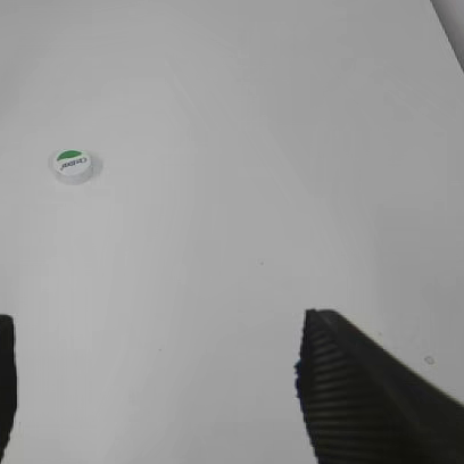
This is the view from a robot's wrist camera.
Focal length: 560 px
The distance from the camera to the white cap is 0.449 m.
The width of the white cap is 0.033 m.
